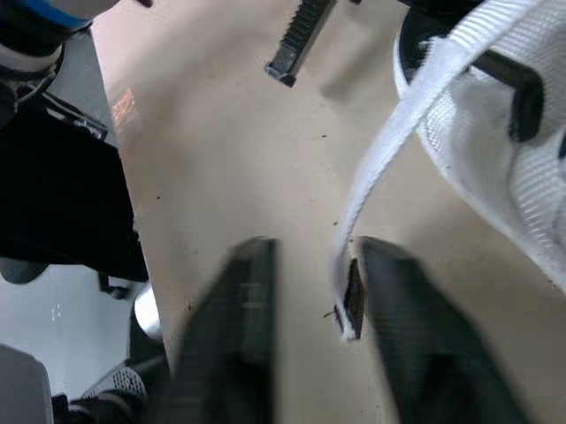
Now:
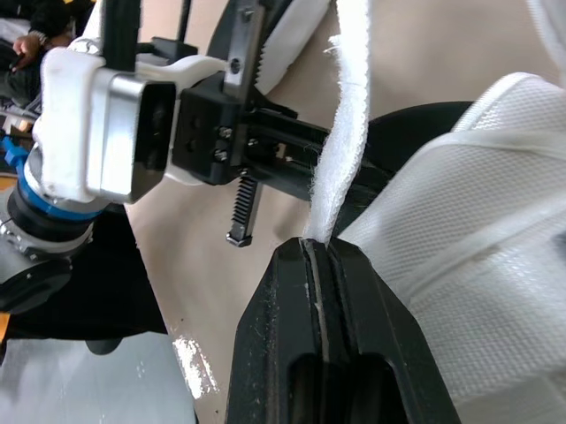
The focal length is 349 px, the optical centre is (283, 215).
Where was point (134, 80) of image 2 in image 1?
out of view
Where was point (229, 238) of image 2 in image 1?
[269, 67]
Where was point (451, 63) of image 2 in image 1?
out of view
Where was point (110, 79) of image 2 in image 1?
out of view
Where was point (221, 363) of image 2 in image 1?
[204, 248]
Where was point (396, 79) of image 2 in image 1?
out of view
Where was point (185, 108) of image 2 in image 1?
out of view
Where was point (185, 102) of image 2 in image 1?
out of view
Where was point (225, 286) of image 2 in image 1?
[230, 156]
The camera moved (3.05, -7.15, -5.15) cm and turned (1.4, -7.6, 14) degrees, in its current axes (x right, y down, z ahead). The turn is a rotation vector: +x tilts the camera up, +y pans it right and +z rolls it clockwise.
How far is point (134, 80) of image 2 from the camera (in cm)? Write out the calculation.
Same point in image 1: out of view, so can't triangulate
Estimated depth ≈ 10.4 cm
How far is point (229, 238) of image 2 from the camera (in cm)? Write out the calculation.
Same point in image 1: (269, 67)
Lens distortion: small
Corrected for the turn = (269, 67) rotated by (-1.4, 7.6, -14) degrees = (281, 79)
Parallax in y = 79 - 238 = -159 px
Pixels from centre = 79 - 215 = -136 px
Depth = (focal length * move down - pixels from centre * move ahead) / parallax = (349 * (-7.15) - (-136) * (-5.15)) / (-159) = (-2495.35 - 700.4) / (-159) = -3195.75 / (-159) = 20.1 cm
